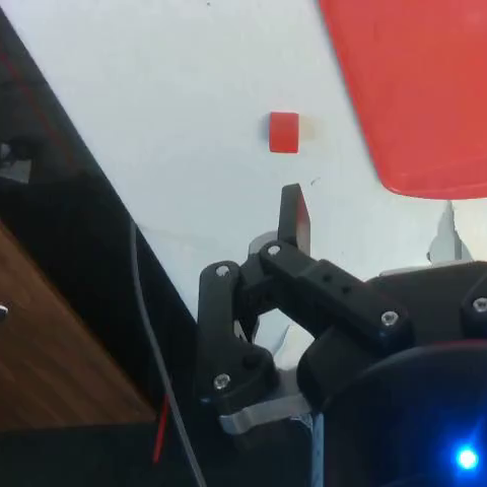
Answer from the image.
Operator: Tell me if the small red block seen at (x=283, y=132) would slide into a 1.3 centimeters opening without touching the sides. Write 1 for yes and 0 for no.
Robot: 0
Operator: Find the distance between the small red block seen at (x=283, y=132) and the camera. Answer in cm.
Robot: 60.3 centimeters
